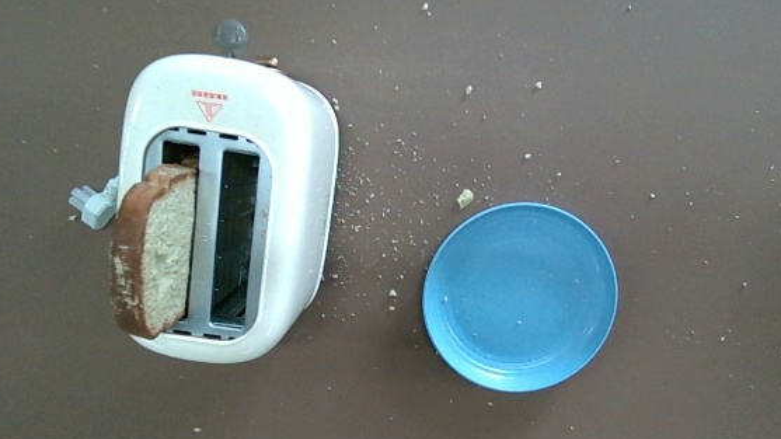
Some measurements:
1. If the two vertical halves of the frame changed places, would the toaster be found to the left of the centre line?
No.
2. The toaster would end up on which side, right or left, if the picture were turned through 180°?
Right.
